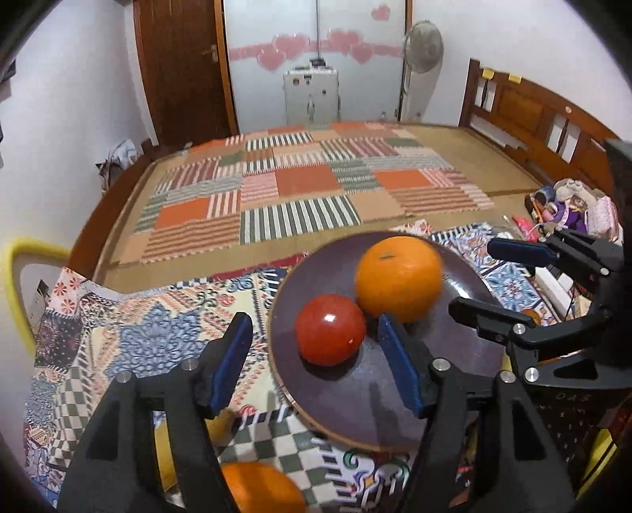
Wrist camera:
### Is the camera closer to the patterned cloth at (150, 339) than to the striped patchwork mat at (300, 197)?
Yes

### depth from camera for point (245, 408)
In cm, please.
15.2 cm

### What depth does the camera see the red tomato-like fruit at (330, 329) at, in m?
0.144 m

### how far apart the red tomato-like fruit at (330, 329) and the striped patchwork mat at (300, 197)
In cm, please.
55.9 cm

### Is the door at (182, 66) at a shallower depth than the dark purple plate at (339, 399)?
No

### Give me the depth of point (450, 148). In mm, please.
957 mm

